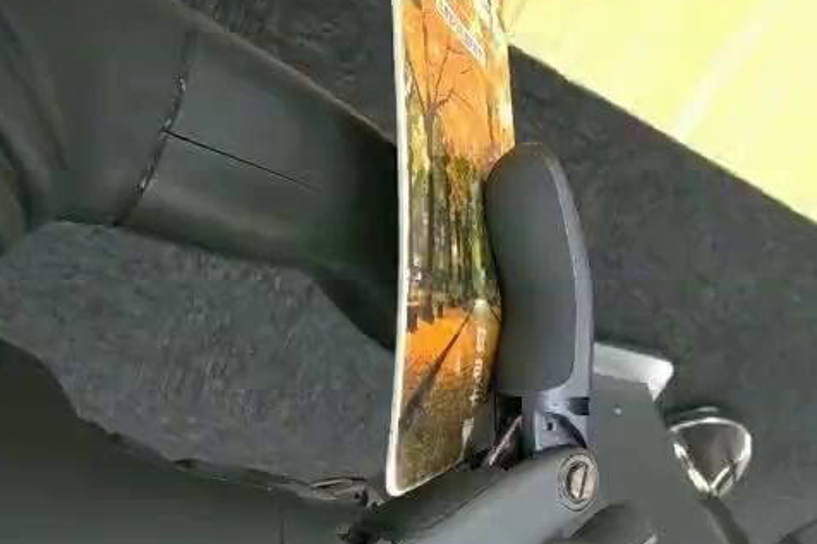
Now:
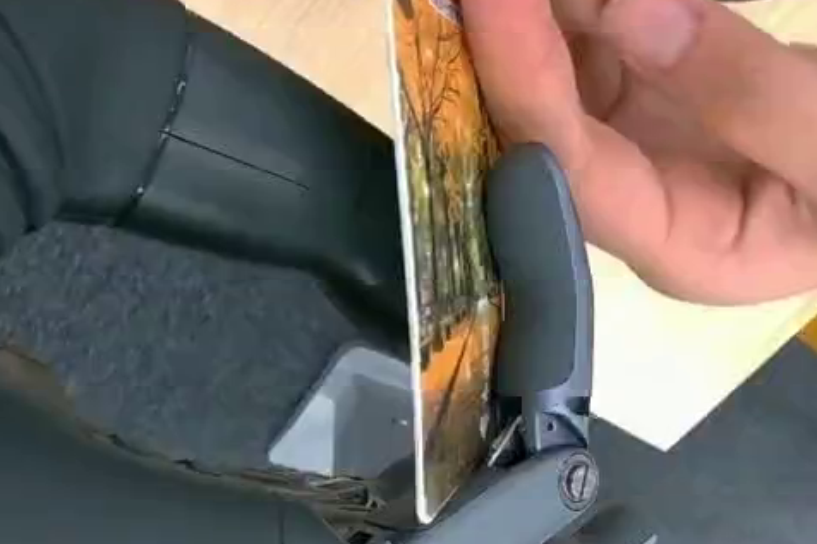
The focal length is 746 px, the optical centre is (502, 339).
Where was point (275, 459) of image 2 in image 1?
hidden
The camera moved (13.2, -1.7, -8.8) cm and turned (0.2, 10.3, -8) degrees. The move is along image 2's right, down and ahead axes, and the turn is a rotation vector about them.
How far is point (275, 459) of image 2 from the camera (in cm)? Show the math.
Same point in image 1: hidden, so can't triangulate
Estimated depth ≈ 150.3 cm
